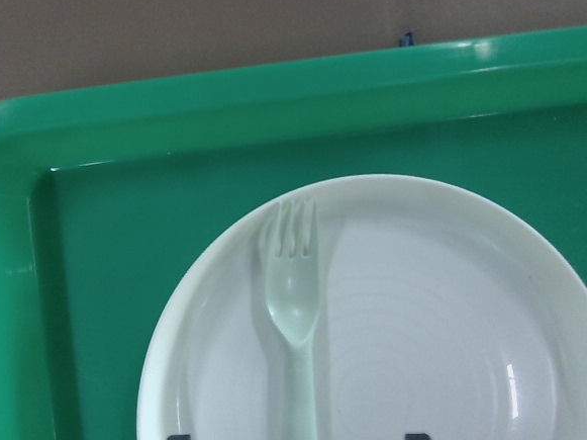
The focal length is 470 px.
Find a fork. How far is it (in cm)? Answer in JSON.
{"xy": [291, 275], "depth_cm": 18.5}
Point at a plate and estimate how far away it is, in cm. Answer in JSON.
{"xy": [451, 338], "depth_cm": 18.7}
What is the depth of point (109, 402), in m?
0.19
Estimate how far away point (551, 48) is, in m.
0.17
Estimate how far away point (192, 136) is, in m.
0.19
